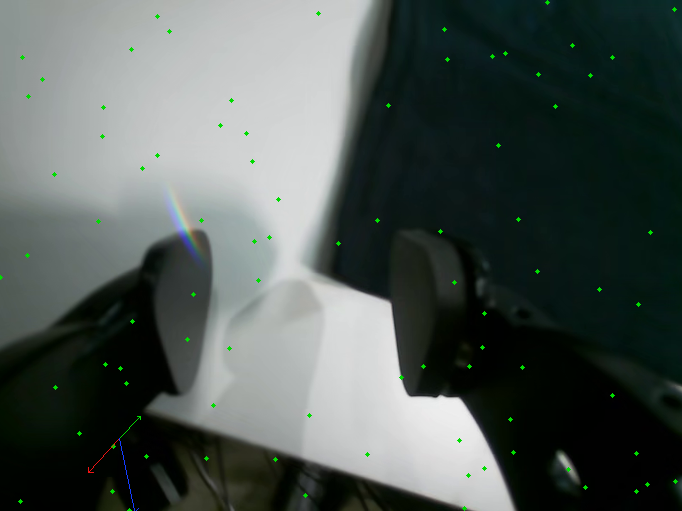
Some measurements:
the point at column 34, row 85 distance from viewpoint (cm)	14
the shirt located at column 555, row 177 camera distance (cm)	22
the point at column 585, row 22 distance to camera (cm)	23
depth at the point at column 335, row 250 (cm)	17
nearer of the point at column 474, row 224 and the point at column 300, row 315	point at column 300, row 315
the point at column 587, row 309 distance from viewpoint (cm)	22
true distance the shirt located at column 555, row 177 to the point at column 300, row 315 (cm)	16
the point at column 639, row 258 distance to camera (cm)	23
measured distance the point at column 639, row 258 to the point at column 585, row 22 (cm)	14
